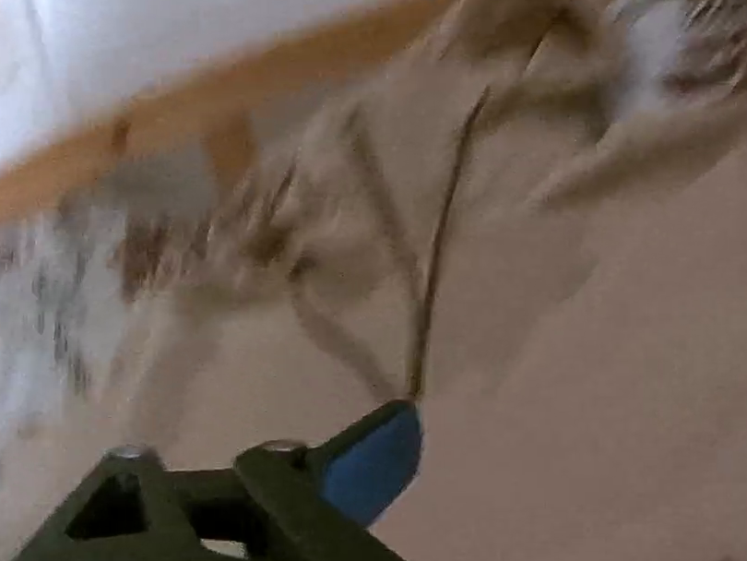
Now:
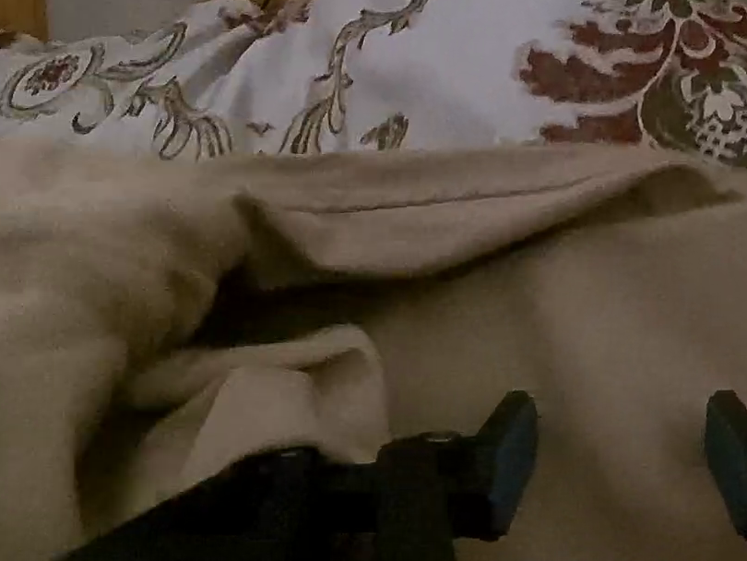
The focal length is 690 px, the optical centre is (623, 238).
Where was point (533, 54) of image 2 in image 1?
[664, 81]
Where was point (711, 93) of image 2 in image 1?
out of view
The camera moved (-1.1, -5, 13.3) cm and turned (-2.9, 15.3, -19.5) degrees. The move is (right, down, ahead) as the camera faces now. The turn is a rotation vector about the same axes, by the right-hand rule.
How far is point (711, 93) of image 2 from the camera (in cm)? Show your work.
Match in image 1: out of view, so can't triangulate
Estimated depth ≈ 26.6 cm
